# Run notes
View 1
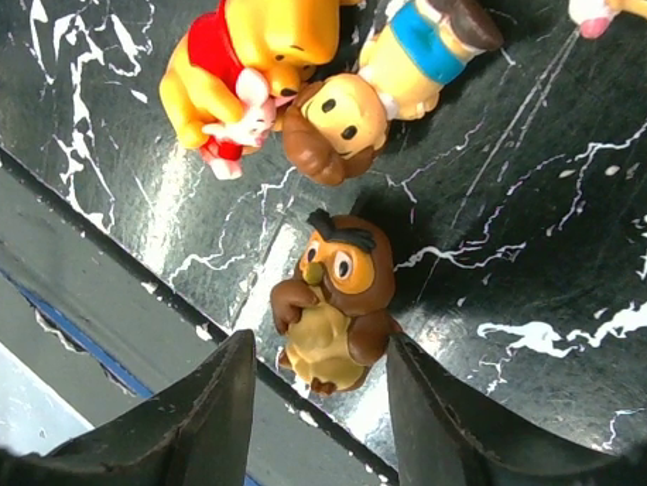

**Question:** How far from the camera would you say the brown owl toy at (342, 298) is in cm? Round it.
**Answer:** The brown owl toy at (342, 298) sits about 14 centimetres away.

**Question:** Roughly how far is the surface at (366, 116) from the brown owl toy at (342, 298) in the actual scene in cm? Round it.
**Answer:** That's roughly 4 centimetres.

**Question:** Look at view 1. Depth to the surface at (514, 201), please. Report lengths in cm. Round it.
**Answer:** 13 centimetres, roughly.

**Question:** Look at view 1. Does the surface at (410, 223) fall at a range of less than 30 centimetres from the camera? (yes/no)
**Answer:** yes

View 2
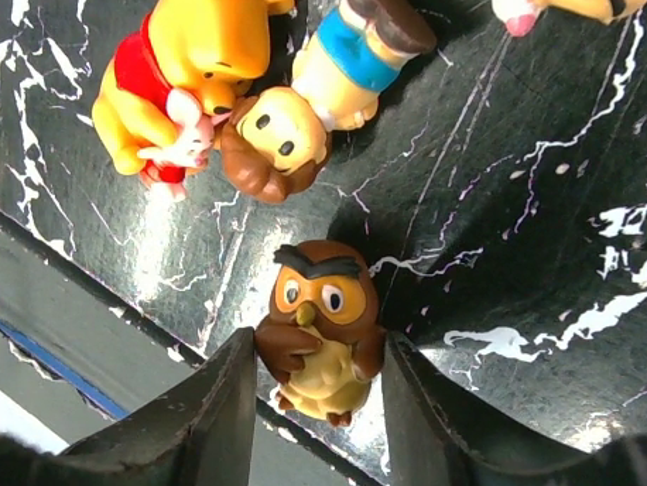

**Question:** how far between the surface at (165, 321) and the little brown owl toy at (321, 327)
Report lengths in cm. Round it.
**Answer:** It comes to 9 centimetres.

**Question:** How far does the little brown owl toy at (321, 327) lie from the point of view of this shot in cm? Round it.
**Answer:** Approximately 13 centimetres.

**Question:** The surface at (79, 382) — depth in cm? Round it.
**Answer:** The surface at (79, 382) sits about 24 centimetres away.

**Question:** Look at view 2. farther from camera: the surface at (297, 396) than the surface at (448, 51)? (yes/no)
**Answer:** yes

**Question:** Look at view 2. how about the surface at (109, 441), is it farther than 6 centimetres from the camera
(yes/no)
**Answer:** yes

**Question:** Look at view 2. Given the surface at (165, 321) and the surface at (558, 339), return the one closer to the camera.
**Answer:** It looks like the surface at (558, 339) is nearer.

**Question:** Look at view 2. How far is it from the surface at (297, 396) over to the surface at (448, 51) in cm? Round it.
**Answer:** ~9 centimetres

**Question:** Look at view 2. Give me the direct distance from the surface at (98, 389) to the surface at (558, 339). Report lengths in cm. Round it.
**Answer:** It comes to 20 centimetres.

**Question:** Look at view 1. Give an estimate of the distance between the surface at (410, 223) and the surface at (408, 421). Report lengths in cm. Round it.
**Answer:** Estimated: 6 centimetres.

